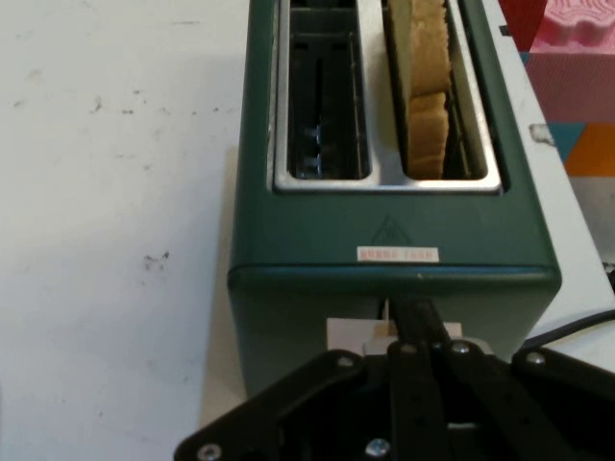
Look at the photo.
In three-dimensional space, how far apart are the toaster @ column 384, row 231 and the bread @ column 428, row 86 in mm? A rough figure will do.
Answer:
Approximately 60 mm.
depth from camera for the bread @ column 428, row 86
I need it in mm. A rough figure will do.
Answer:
Approximately 232 mm.
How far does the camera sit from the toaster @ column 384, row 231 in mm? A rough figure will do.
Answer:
Approximately 228 mm.
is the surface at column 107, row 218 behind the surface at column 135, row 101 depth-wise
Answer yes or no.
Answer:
No.
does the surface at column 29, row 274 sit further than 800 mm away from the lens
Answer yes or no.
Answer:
No.
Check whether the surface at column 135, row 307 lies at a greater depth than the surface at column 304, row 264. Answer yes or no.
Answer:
Yes.
